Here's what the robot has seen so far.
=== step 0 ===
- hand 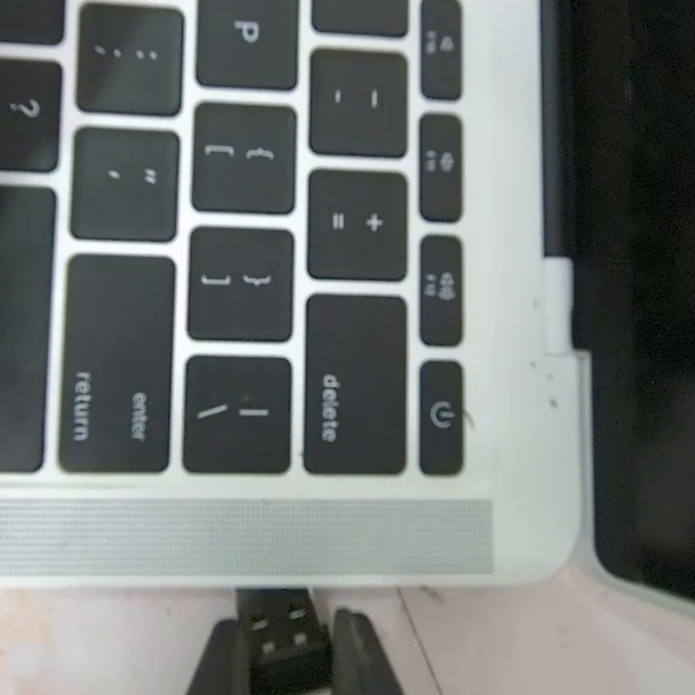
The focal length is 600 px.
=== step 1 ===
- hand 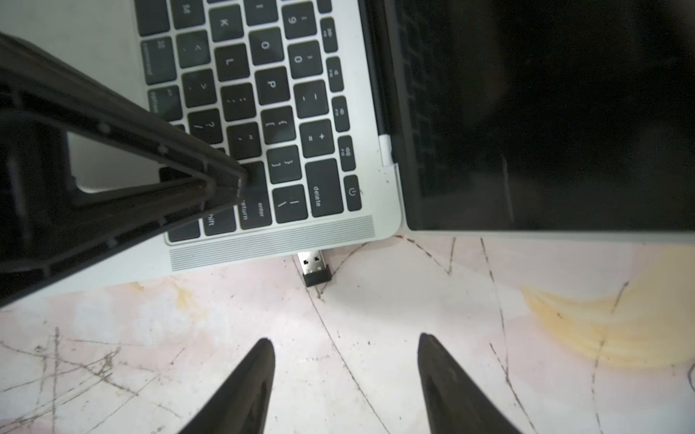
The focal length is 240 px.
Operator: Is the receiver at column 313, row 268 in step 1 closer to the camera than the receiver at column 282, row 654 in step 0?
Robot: No
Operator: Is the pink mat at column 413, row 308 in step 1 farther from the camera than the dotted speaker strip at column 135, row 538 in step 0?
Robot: Yes
